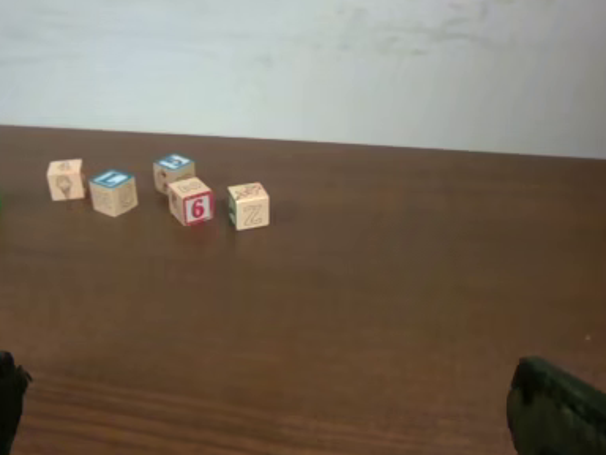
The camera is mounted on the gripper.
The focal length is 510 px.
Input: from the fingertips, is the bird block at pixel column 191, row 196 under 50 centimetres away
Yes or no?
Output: Yes
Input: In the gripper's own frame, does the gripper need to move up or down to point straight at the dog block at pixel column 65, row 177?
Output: Down
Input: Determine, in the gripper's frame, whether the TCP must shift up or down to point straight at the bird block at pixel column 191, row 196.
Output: Down
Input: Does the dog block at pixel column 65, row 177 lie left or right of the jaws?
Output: Left
